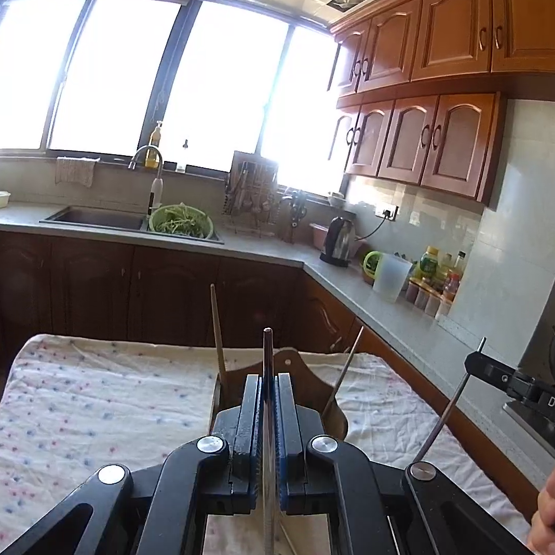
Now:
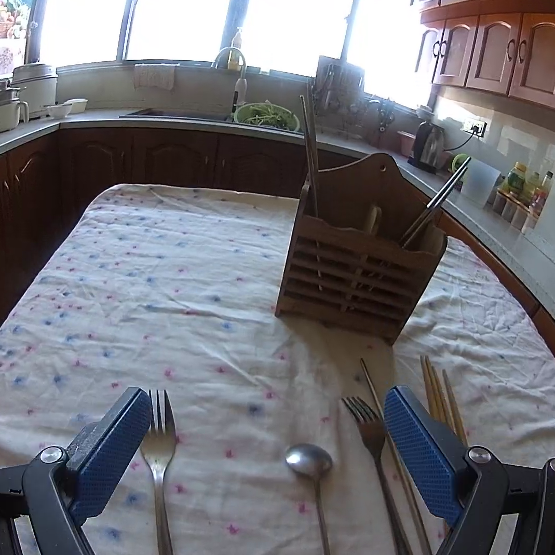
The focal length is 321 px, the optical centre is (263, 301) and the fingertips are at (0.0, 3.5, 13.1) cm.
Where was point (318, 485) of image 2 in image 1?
out of view
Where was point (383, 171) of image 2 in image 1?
[289, 363]
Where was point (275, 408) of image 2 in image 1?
out of view
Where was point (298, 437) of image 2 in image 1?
out of view
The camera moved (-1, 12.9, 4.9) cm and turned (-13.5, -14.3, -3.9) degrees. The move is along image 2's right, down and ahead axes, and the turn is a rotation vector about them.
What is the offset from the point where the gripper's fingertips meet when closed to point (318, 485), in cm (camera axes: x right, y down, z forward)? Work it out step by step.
In image 1: out of view, so can't triangulate
Depth by eye ≈ 20.1 cm
Right of the camera ≈ 3.9 cm
Down from the camera ≈ 13.3 cm
From the fingertips = (right, down, depth) - fingertips = (3.9, 13.3, 20.1) - (0.0, 3.5, 13.1) = (3.9, 9.8, 7.0) cm
Between the fingers? no
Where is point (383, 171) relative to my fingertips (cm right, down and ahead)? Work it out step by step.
In image 1: (289, 363)
Lens distortion: too large to triangulate
Depth by eye ≈ 29.8 cm
Right of the camera ≈ 12.5 cm
Down from the camera ≈ -13.5 cm
From the fingertips = (right, down, depth) - fingertips = (12.5, -13.5, 29.8) - (0.0, 3.5, 13.1) = (12.5, -17.0, 16.7) cm
Between the fingers? no
